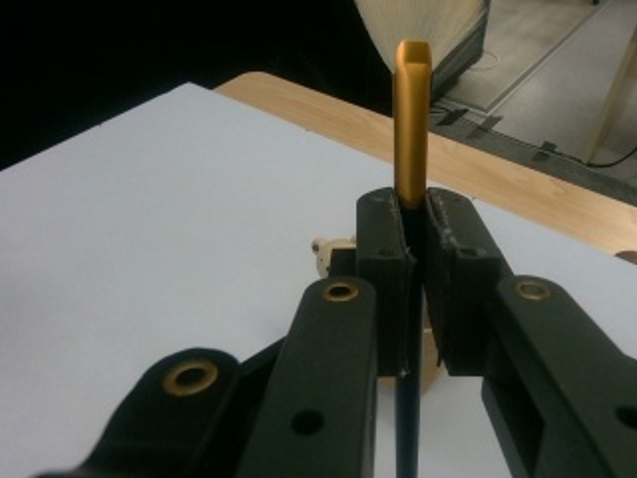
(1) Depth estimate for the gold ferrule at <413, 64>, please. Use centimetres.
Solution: 8.7 centimetres
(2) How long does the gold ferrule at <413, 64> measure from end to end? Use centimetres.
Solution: 3.6 centimetres
